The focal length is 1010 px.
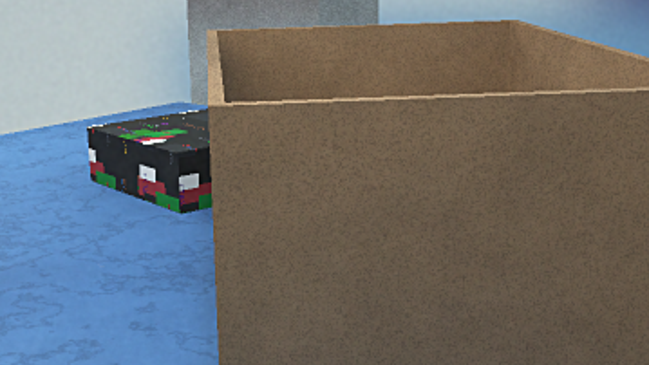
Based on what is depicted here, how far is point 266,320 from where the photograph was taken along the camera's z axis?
1.649 ft

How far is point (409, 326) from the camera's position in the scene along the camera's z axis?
1.680 ft

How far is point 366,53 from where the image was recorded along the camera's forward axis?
852 millimetres

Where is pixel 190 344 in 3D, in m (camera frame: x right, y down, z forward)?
(-0.084, 0.102, 0.625)

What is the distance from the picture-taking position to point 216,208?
486 millimetres

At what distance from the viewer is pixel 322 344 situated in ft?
1.671

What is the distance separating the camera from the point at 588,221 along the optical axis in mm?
509

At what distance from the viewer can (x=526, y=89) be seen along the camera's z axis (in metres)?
0.819

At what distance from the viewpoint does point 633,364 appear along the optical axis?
1.743 feet

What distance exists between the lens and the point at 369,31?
84.8 centimetres
